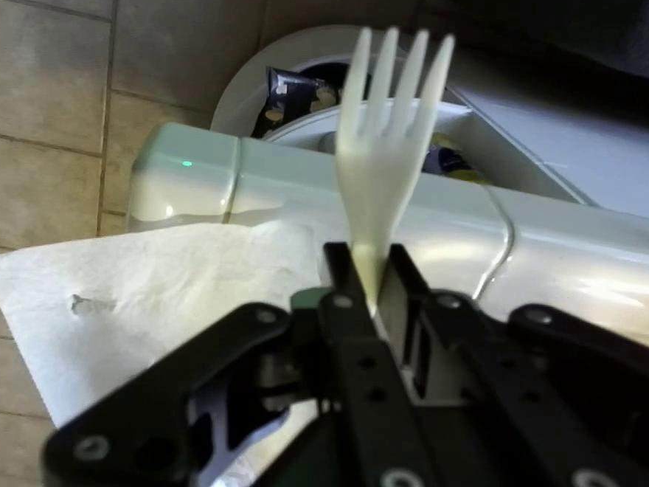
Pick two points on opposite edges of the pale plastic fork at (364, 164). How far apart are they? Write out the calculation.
Actual span: about 2.6 cm
Edge pixels: (335, 157), (418, 177)
Apparent span = sqrt((418 - 335)^2 + (177 - 157)^2) = 85 px
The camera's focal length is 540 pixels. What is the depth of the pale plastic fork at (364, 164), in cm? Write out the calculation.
Distance = focal length * actual span / apparent span = 540 * 2.6 / 85 = 16.5 cm
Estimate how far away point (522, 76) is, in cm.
91.2
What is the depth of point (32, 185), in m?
1.337
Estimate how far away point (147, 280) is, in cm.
30.2
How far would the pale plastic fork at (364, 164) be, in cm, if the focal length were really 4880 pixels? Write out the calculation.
Distance = focal length * actual span / apparent span = 4880 * 2.6 / 85 = 149.3 cm
